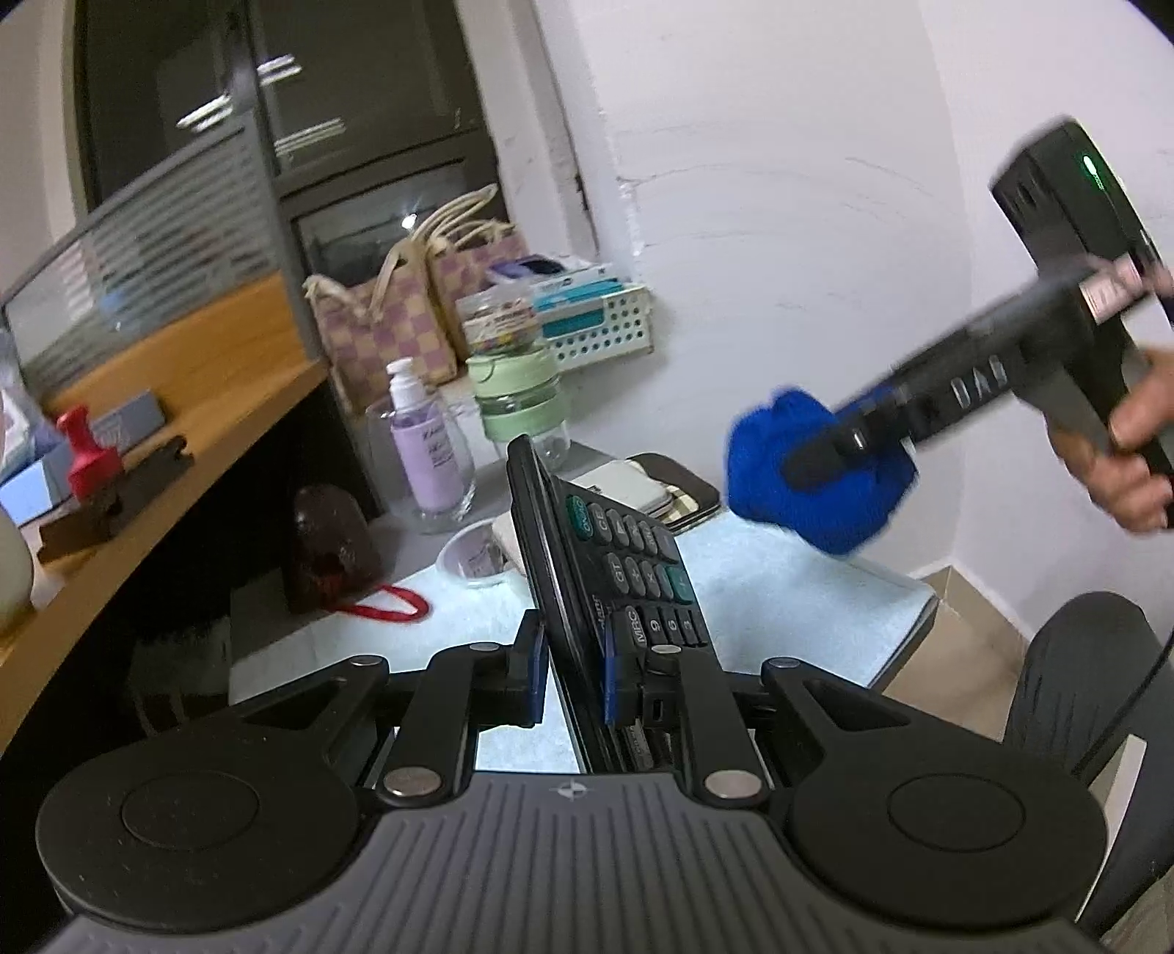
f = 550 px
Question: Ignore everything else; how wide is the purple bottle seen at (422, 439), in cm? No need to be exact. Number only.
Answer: 5

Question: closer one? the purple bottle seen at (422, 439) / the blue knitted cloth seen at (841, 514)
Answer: blue knitted cloth

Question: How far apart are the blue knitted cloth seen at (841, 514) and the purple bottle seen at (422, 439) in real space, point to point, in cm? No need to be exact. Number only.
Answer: 35

